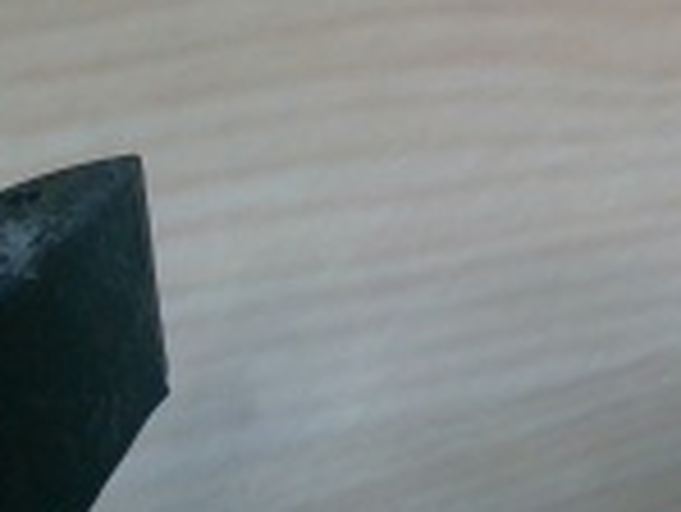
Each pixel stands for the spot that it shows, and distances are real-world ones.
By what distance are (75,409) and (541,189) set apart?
84 millimetres

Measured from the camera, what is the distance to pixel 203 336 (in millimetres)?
144

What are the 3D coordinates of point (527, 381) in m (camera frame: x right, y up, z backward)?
(0.026, -0.017, -0.134)

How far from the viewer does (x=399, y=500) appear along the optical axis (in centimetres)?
12.8

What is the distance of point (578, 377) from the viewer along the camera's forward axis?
0.438ft

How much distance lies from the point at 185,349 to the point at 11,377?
65mm

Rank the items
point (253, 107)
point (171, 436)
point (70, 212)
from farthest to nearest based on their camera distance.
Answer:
1. point (253, 107)
2. point (171, 436)
3. point (70, 212)

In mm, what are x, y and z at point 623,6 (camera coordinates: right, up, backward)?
(50, 44, -167)

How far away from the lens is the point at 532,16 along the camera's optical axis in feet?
0.553

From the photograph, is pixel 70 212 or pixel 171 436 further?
pixel 171 436

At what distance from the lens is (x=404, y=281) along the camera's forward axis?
0.474 ft

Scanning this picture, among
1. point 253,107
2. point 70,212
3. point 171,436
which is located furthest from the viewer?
point 253,107

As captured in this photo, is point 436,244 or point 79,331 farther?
point 436,244

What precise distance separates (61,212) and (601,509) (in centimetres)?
7.6

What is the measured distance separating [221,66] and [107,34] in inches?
0.84

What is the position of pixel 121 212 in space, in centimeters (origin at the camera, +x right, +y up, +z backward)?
(-1.9, 0.4, -9.2)

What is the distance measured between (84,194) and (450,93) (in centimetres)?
8.4

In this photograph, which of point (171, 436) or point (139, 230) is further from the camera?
point (171, 436)

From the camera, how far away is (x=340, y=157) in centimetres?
15.7

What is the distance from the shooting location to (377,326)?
0.463 ft

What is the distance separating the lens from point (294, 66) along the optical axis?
167 millimetres

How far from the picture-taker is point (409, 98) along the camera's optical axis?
0.161m

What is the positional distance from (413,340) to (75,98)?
7.0 cm
